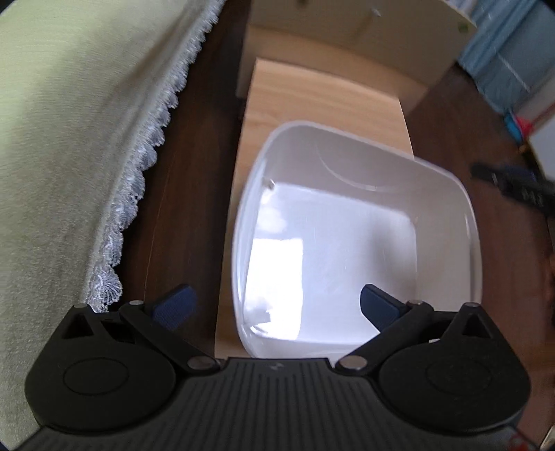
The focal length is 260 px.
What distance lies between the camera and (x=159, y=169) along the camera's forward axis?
0.534m

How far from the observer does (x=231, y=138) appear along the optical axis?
60.6cm

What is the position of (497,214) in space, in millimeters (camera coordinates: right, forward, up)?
(985, 854, 46)

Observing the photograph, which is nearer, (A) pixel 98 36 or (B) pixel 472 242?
(A) pixel 98 36

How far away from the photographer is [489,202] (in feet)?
2.833

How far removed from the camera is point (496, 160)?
1027 millimetres

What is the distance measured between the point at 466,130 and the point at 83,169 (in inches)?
58.38

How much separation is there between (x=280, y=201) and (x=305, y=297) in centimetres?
11.7

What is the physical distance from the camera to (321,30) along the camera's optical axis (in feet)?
1.157

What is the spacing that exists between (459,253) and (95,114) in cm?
43.8

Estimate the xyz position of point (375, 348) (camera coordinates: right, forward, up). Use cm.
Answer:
(2.8, 6.5, -3.6)

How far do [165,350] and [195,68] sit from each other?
32.92 inches

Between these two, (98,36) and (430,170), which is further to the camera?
(430,170)

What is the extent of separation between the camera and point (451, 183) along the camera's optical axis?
0.913 feet

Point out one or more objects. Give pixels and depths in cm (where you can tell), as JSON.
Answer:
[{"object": "small light-wood table", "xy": [312, 94], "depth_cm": 42.4}, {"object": "white plastic bin", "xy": [347, 226], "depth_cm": 33.5}, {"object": "lace fringe", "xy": [133, 186]}]

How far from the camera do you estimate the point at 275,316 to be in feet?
0.899

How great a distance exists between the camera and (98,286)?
24.1 centimetres

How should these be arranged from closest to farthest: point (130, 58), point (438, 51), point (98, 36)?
1. point (98, 36)
2. point (130, 58)
3. point (438, 51)
